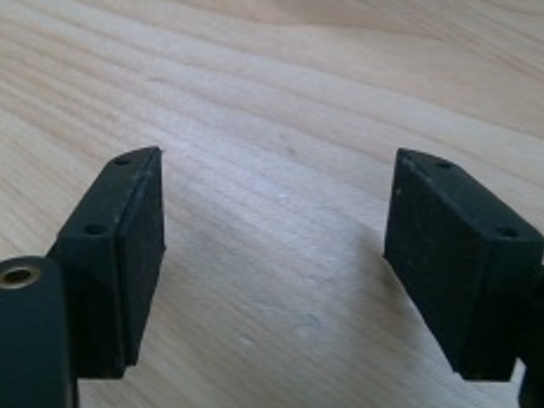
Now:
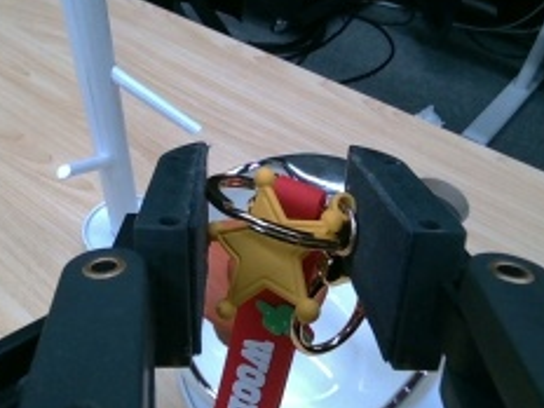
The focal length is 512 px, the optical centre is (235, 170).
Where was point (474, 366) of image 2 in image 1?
on the gripper
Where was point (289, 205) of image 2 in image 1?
moved
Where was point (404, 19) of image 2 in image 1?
out of view
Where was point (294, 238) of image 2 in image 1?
moved
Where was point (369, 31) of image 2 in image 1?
out of view
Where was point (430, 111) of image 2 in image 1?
out of view
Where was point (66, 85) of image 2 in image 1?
out of view
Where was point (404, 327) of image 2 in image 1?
on the gripper
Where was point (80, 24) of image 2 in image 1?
out of view
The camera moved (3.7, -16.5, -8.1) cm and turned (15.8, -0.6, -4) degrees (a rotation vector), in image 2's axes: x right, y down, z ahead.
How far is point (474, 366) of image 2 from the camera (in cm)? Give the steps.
Match in image 1: it moves with the camera, so can't triangulate
Estimated depth ≈ 6.8 cm
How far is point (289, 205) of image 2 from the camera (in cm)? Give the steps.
Match in image 1: it moved, so can't triangulate
Estimated depth ≈ 10.4 cm
